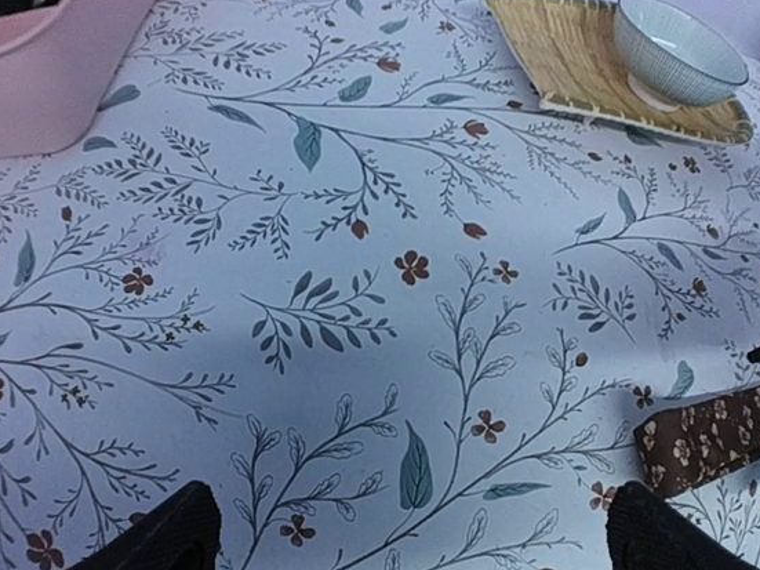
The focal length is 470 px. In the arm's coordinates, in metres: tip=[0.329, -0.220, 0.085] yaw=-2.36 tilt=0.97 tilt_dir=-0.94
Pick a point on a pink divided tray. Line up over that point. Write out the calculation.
Pink divided tray: at (47, 62)
Where the gripper would land: (371, 514)
Error right in the picture ~ -0.174 m
Error up in the picture ~ 0.168 m
Picture right, in the arm's axes = (cos(yaw), sin(yaw)) = (cos(-2.36), sin(-2.36)) = (-0.710, -0.704)
Picture up, in the arm's axes = (-sin(yaw), cos(yaw)) = (0.704, -0.710)
Move = error right * picture right + error up * picture up = -0.174 * (-0.710, -0.704) + 0.168 * (0.704, -0.710) = (0.242, 0.003) m
New position = tip + move = (0.329, -0.220) + (0.242, 0.003) = (0.571, -0.217) m
Distance to move = sqrt(0.242**2 + 0.003**2) = 0.242 m
Lined up before the move (within 0.02 m)? 0.242 >= 0.02, so no
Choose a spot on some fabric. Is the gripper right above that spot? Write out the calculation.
Fabric: at (690, 445)
Where the gripper would land: (371, 514)
Error right in the picture ~ 0.148 m
Error up in the picture ~ 0.020 m
Picture right, in the arm's axes = (cos(yaw), sin(yaw)) = (cos(-2.36), sin(-2.36)) = (-0.710, -0.704)
Picture up, in the arm's axes = (-sin(yaw), cos(yaw)) = (0.704, -0.710)
Move = error right * picture right + error up * picture up = 0.148 * (-0.710, -0.704) + 0.020 * (0.704, -0.710) = (-0.091, -0.118) m
New position = tip + move = (0.329, -0.220) + (-0.091, -0.118) = (0.238, -0.338) m
Distance to move = sqrt((-0.091)**2 + (-0.118)**2) = 0.149 m
Lined up (within 0.02 m)? 0.149 >= 0.02, so no
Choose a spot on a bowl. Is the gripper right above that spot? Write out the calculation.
Bowl: at (679, 61)
Where the gripper would land: (371, 514)
Error right in the picture ~ 0.176 m
Error up in the picture ~ 0.238 m
Picture right, in the arm's axes = (cos(yaw), sin(yaw)) = (cos(-2.36), sin(-2.36)) = (-0.710, -0.704)
Picture up, in the arm's axes = (-sin(yaw), cos(yaw)) = (0.704, -0.710)
Move = error right * picture right + error up * picture up = 0.176 * (-0.710, -0.704) + 0.238 * (0.704, -0.710) = (0.043, -0.293) m
New position = tip + move = (0.329, -0.220) + (0.043, -0.293) = (0.372, -0.513) m
Distance to move = sqrt(0.043**2 + (-0.293)**2) = 0.296 m
Lined up (within 0.02 m)? 0.296 >= 0.02, so no
